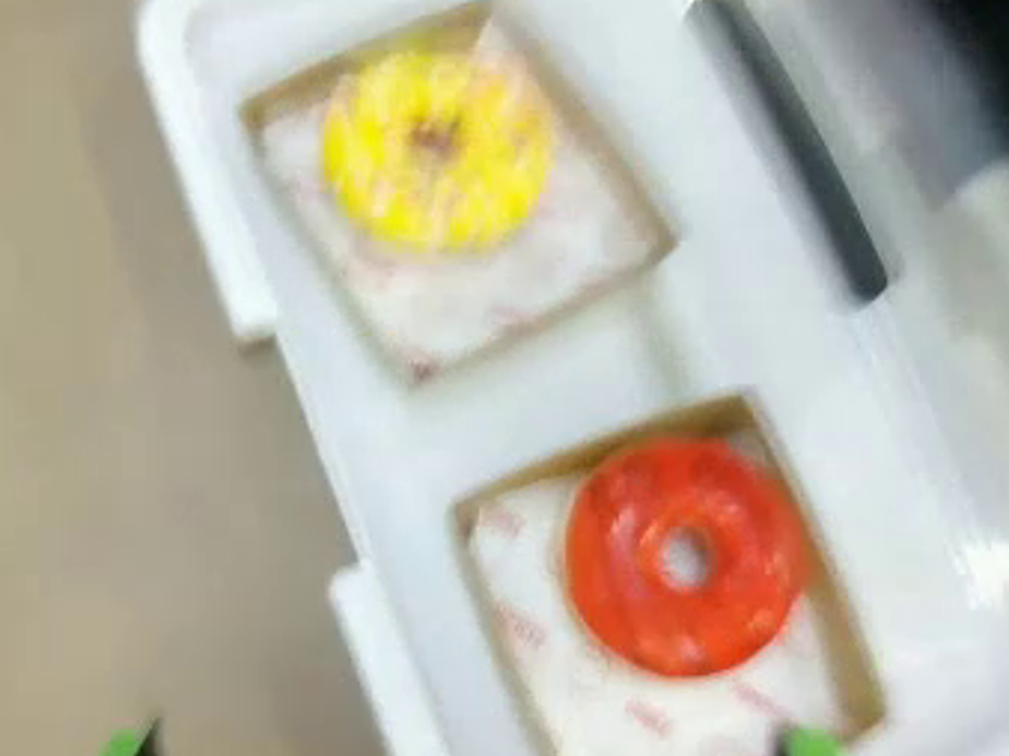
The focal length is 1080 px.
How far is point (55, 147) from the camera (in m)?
0.439
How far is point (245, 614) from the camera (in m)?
0.405
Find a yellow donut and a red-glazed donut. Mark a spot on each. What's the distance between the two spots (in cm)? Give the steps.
Yellow donut: at (433, 135), depth ≈ 42.4 cm
Red-glazed donut: at (686, 626), depth ≈ 38.6 cm
Difference across the image ≈ 21.4 cm
Depth difference = 42.4 − 38.6 = 3.8 cm
Straight-line distance = √(difference across the image² + depth difference²) = √(21.4² + 3.8²) = 21.7 cm
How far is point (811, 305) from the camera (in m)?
0.452
